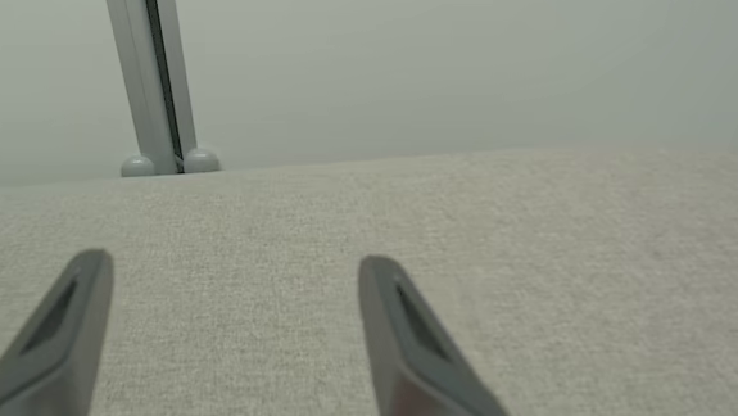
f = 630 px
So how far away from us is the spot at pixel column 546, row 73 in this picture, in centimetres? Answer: Approximately 64.8 centimetres.
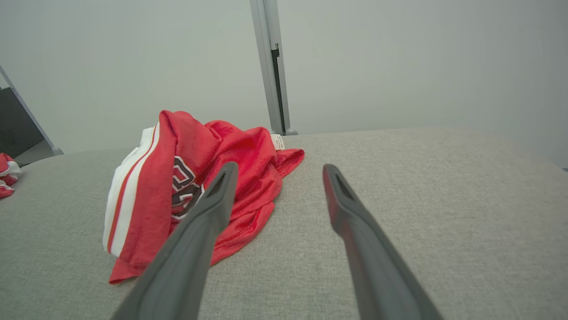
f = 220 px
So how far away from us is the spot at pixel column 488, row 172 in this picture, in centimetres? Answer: Approximately 25.3 centimetres.
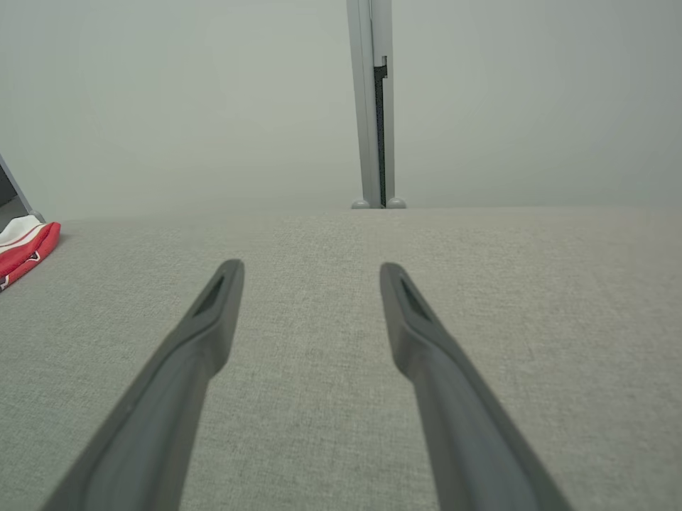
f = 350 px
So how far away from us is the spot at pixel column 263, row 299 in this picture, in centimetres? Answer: Approximately 27.2 centimetres.
